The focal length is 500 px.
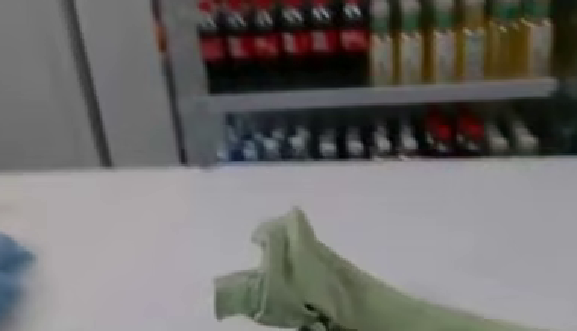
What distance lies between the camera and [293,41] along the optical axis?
1.273m

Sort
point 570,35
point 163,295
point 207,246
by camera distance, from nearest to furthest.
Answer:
point 163,295 → point 207,246 → point 570,35

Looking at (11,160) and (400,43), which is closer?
(400,43)

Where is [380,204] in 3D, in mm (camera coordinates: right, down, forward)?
(90, 39, 489)

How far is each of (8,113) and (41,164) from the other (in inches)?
9.82

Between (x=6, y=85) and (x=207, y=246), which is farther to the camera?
(x=6, y=85)

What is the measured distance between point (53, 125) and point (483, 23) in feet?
5.688

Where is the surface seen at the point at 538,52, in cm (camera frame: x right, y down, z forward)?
(58.4, -26.0, 119.3)

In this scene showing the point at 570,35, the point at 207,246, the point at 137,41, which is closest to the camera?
the point at 207,246

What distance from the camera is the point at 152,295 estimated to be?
1.253 ft

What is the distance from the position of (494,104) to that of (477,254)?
115.6 cm

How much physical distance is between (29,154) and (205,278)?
2.114 metres

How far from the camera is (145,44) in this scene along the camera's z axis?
1962 mm

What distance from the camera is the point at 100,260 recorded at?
0.437m

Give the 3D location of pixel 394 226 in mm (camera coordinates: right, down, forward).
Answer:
(95, 56, 446)

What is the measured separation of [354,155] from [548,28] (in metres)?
0.537

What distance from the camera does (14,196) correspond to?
1.945 feet

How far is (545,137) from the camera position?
4.135 feet

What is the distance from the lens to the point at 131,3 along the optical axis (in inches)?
75.64

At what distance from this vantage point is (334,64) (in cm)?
128.6

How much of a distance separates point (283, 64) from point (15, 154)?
4.991 ft

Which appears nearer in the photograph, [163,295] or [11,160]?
[163,295]

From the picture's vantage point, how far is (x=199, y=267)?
1.357 feet
